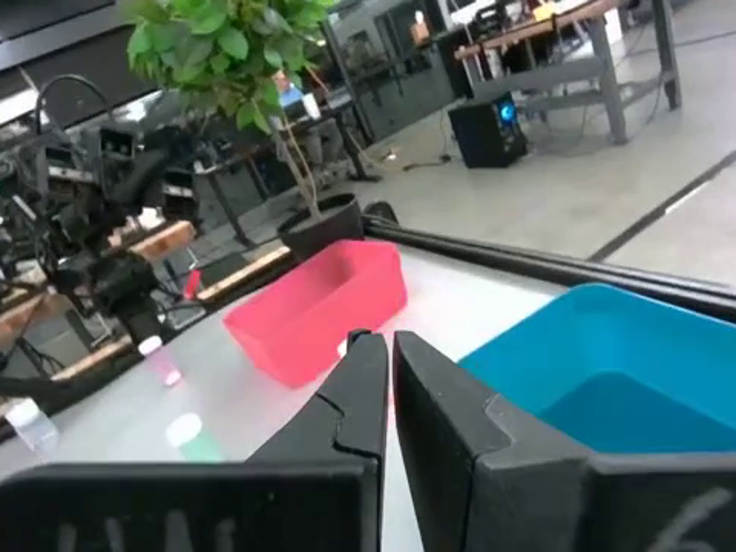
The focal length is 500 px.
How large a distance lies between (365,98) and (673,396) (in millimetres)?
4800

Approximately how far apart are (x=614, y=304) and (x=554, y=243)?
6.990ft

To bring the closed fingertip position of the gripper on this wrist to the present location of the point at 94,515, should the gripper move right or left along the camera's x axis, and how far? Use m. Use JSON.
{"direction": "left", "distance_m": 0.026}

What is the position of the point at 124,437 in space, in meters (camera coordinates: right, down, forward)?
(-0.267, 0.177, 0.535)

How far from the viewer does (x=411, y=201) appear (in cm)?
372.1

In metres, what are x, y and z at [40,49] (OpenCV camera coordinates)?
(-2.712, -1.873, 3.962)

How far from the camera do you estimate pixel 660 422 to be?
296 mm

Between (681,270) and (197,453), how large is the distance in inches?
73.09

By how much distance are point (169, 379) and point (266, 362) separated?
0.188m

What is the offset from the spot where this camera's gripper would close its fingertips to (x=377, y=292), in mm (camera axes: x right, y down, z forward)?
(3, -1, 409)

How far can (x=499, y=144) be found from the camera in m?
3.511

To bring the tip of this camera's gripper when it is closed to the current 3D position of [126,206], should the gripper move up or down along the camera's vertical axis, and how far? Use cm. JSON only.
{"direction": "up", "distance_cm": 9.7}

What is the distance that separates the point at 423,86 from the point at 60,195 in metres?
4.918

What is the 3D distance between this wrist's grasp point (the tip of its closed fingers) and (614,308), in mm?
266

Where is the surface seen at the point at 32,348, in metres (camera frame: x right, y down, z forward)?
(-1.120, 0.243, 1.611)

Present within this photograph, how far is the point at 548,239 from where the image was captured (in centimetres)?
237.2

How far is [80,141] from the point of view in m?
0.564

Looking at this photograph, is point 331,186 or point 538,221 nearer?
point 538,221

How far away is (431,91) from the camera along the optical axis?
5.015 m

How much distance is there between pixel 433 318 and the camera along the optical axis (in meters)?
0.501

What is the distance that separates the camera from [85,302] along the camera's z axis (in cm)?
67.0

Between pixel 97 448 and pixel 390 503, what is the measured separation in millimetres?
393

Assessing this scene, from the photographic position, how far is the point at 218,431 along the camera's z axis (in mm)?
476

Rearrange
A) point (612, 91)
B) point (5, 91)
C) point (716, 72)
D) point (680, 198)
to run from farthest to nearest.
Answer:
1. point (5, 91)
2. point (716, 72)
3. point (612, 91)
4. point (680, 198)

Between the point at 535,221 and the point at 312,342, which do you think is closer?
the point at 312,342

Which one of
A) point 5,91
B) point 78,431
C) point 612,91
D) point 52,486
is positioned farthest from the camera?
point 5,91

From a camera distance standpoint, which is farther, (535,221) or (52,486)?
(535,221)
